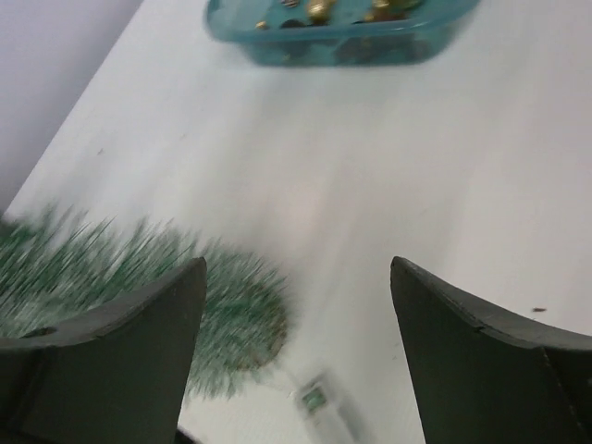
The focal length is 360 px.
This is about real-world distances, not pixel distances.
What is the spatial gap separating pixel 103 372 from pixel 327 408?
0.32m

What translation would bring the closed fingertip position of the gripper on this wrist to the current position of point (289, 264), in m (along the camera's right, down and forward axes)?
(-0.010, 0.028, 0.264)

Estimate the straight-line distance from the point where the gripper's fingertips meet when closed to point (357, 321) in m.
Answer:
0.24

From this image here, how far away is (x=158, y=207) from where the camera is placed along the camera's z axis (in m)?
0.52

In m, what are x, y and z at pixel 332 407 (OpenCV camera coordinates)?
(0.031, 0.175, 0.344)

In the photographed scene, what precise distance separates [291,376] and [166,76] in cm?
53.7

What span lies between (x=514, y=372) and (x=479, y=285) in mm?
305

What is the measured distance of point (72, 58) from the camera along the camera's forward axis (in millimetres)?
705

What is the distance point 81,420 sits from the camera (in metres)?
0.07

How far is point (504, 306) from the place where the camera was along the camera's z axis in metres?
0.32

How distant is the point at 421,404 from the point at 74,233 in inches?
23.29

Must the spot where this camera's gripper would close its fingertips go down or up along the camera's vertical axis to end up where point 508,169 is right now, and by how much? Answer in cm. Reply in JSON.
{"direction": "up", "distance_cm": 7.3}

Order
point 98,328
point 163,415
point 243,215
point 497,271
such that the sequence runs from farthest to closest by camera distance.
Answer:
point 243,215 → point 497,271 → point 163,415 → point 98,328

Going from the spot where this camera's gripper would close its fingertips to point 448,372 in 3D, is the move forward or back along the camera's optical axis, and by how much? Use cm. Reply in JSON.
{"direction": "back", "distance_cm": 5.8}

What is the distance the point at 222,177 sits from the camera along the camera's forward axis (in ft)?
1.63

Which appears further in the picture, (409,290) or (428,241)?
(428,241)

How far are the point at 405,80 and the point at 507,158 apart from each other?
0.528ft

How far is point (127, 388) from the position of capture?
0.270 ft

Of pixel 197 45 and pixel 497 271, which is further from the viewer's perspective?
pixel 197 45

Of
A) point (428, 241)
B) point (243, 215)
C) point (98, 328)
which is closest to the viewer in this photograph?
point (98, 328)

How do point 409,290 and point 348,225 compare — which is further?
point 348,225

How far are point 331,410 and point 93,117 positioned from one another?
0.64 meters

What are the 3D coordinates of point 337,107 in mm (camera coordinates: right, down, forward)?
(48, -152, 472)

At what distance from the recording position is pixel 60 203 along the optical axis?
0.60 meters

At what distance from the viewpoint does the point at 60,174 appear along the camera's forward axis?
24.74 inches

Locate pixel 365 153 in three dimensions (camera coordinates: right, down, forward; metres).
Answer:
(0.078, -0.085, 0.432)

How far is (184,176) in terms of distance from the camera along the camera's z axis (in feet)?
1.71
